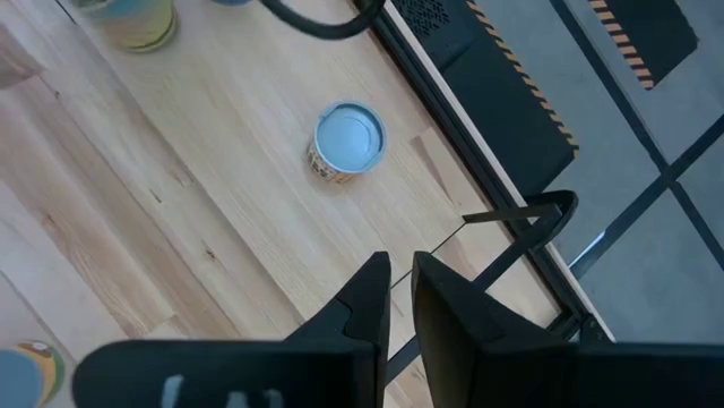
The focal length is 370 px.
How far must you still advance to be level with the blue-topped can?
Answer:
9.0 in
Operator question: is the blue-topped can on the right of the gripper? Write 1 for yes and 0 for no.
Answer:
0
